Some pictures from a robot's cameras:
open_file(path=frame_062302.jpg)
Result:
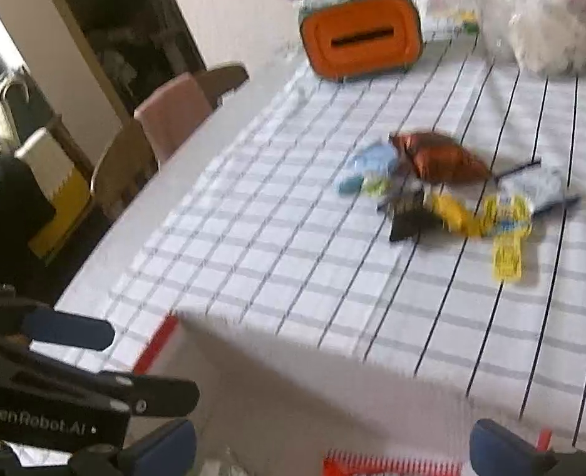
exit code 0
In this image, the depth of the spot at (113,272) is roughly 610 mm.
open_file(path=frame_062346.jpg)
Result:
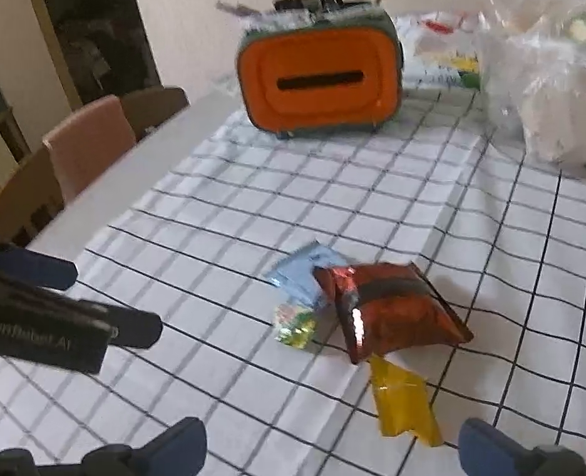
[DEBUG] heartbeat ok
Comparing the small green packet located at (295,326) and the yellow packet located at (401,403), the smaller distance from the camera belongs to the yellow packet.
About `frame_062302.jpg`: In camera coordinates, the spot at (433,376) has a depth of 356 mm.
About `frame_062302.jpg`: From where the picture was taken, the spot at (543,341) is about 340 mm away.
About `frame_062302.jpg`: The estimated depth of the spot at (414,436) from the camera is 298 mm.
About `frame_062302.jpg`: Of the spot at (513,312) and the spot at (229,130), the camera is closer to the spot at (513,312).
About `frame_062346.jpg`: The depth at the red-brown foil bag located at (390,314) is 302 mm.
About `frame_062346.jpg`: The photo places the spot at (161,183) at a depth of 575 mm.
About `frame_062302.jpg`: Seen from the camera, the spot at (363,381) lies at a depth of 277 mm.
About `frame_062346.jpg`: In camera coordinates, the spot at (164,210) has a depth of 526 mm.
